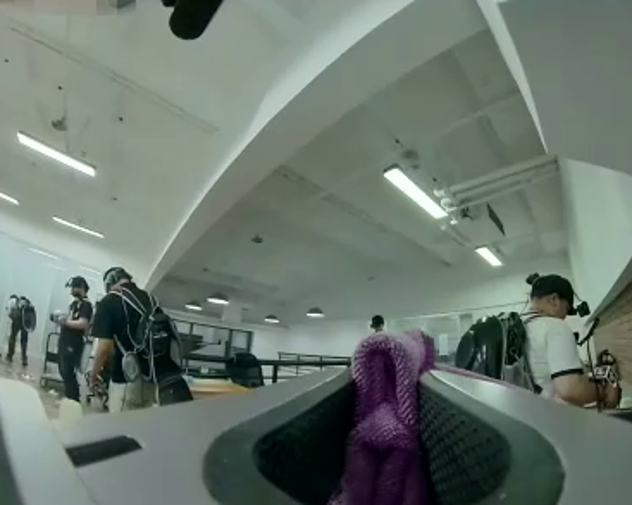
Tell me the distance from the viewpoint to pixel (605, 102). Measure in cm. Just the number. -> 22.3
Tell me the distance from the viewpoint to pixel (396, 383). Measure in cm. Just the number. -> 9.6
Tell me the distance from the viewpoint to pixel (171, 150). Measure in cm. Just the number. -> 317.9
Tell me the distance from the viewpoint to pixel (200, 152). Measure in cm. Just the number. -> 315.1
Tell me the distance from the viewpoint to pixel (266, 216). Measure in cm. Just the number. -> 437.3
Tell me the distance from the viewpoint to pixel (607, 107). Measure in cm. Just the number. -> 22.8
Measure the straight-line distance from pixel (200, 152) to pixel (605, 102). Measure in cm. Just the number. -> 361.5
